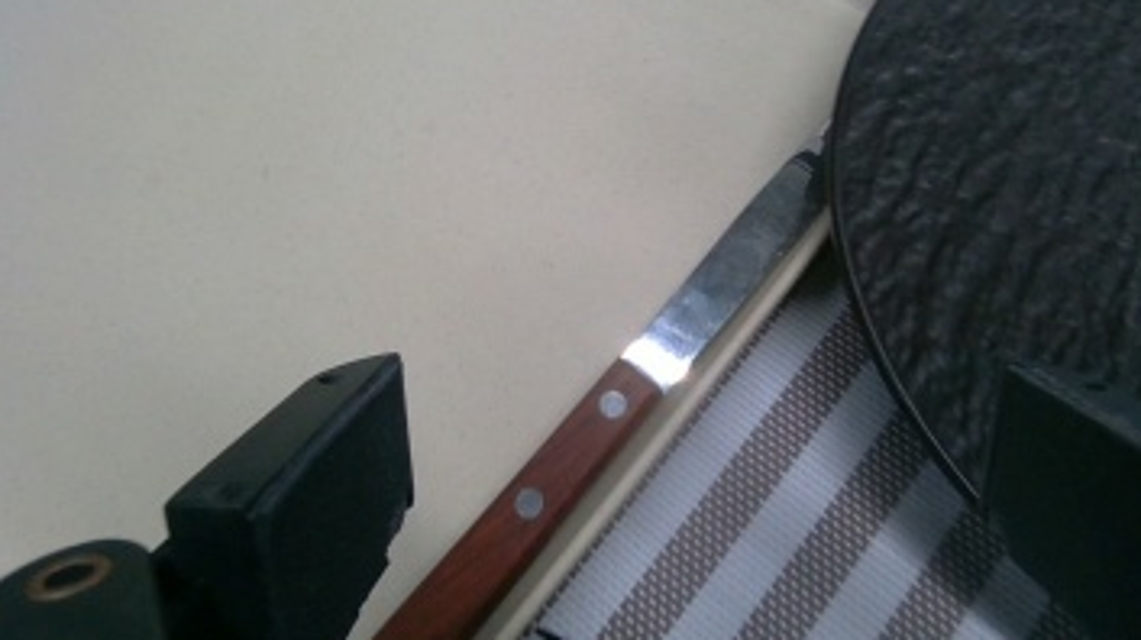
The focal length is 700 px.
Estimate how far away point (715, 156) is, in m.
0.182
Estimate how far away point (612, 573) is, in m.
0.151
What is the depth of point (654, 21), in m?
0.198
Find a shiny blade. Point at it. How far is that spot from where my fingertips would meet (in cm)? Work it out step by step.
Where the fingertips would meet: pixel (684, 402), depth ~ 11.2 cm
Shiny blade: pixel (764, 231), depth ~ 16.6 cm
Ahead = object depth - fingertip depth = 16.6 - 11.2 = 5.4 cm
Right of the fingertips ~ 2.3 cm
Down from the fingertips ~ -3.7 cm
Straight-line distance = sqrt(ahead**2 + right**2 + down**2) = sqrt(5.4**2 + 2.3**2 + (-3.7)**2) = 6.9 cm
